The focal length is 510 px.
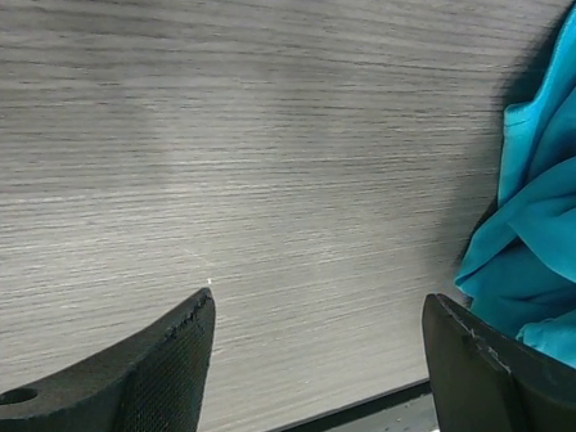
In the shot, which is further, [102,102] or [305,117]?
[305,117]

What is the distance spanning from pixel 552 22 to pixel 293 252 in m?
0.14

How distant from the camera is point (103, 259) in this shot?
7.21 inches

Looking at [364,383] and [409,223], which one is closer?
[409,223]

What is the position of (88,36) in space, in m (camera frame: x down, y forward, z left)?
(-0.045, 0.132, 0.049)

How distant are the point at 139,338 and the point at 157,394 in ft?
0.05

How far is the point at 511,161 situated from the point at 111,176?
0.18m

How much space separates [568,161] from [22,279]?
0.23 m

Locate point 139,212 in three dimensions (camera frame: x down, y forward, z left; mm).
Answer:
(-1, 175, 50)

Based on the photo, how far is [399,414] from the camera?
45.9 centimetres

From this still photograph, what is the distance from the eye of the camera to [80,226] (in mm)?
170

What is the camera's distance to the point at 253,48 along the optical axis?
0.15 meters

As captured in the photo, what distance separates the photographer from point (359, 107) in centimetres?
18.3

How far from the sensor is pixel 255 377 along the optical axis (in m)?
0.29

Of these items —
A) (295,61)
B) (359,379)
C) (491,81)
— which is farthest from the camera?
(359,379)

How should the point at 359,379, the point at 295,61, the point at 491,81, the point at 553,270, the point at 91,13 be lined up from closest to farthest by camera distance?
the point at 91,13 < the point at 295,61 < the point at 491,81 < the point at 553,270 < the point at 359,379

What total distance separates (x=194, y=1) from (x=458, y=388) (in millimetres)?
116

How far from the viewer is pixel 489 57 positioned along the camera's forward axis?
7.56 inches

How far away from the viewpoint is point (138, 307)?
0.21 meters

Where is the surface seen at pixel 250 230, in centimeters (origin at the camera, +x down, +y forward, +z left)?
(0.6, 20.4, 1.5)

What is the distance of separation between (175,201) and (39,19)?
7.0 centimetres

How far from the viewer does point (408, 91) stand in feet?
0.61
